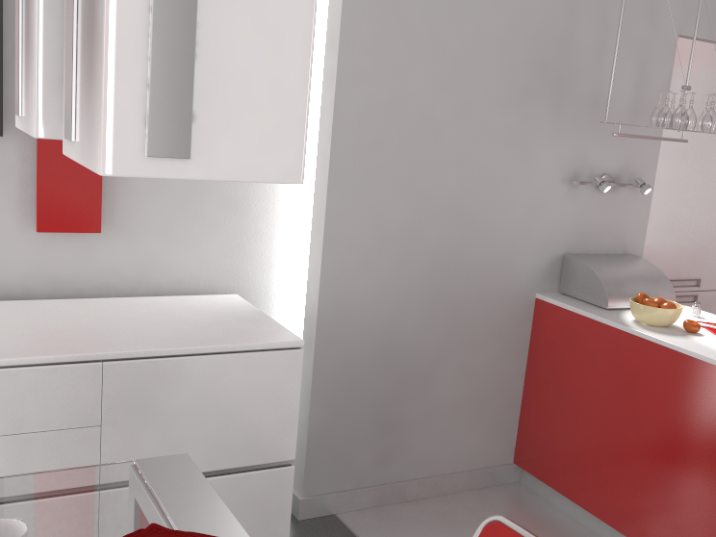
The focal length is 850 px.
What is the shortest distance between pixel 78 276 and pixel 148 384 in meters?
0.70

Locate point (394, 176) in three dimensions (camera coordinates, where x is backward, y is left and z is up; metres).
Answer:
(-3.21, -0.14, 0.34)

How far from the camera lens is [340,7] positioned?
2983 mm

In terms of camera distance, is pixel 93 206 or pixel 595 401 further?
pixel 595 401

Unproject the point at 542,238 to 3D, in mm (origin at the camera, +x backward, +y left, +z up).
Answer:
(-3610, -786, 129)

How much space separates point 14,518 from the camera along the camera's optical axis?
3.70 ft

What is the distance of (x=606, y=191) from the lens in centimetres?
356

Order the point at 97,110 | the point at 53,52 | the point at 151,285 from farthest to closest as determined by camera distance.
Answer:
the point at 151,285, the point at 53,52, the point at 97,110

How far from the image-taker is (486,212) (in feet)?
11.3

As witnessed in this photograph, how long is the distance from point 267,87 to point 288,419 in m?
2.33

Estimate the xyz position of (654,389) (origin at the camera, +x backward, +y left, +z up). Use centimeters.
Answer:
(-307, -109, -44)

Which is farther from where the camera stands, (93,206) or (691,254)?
(691,254)

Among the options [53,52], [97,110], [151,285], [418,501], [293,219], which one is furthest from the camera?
[418,501]

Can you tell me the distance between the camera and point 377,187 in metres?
3.19

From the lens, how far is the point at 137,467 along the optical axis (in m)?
1.41

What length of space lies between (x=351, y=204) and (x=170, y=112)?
2766 mm

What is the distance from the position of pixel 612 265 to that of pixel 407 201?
3.28ft

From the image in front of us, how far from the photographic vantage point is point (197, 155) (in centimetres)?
40

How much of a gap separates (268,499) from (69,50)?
2424 mm

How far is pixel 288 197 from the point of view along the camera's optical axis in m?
3.26

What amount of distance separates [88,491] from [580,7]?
287cm

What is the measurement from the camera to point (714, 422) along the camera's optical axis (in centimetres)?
284

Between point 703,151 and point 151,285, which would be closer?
point 151,285
